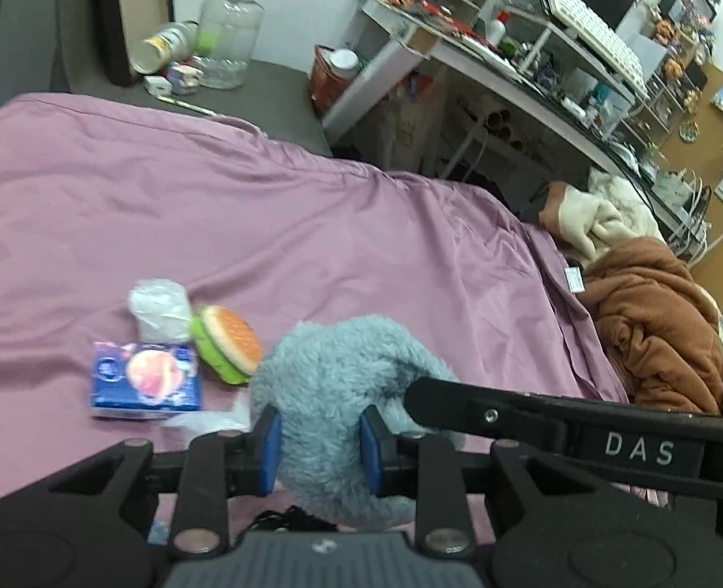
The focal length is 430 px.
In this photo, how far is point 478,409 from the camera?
129 mm

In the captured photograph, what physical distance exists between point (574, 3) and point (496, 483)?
3.338 ft

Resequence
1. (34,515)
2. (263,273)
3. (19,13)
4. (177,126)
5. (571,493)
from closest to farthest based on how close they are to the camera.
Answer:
1. (34,515)
2. (571,493)
3. (263,273)
4. (177,126)
5. (19,13)

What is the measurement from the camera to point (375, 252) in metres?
0.479

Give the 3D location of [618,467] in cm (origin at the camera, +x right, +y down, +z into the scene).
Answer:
(6.9, 4.4, 9.2)

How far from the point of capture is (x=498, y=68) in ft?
1.813

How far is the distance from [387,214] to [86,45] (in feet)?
1.818

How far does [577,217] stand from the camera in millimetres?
663

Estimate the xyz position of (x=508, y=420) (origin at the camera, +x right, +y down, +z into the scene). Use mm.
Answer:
(43, 35, 115)

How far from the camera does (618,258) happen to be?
2.041 ft

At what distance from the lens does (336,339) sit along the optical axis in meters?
0.163

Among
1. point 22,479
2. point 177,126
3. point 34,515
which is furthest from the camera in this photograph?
point 177,126

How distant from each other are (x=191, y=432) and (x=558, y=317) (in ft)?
1.814

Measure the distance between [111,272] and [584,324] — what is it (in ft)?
1.935

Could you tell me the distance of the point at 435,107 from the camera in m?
0.907

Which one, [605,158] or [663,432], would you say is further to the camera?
[605,158]

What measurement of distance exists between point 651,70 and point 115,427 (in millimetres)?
1454

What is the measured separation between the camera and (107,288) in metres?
0.294

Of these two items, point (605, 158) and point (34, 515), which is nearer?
point (34, 515)

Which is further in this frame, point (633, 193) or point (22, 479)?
point (633, 193)

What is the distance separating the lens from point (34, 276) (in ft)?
0.872

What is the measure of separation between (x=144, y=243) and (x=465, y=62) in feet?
1.646

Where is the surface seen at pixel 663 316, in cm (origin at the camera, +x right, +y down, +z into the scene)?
(45.0, 2.7, 52.3)
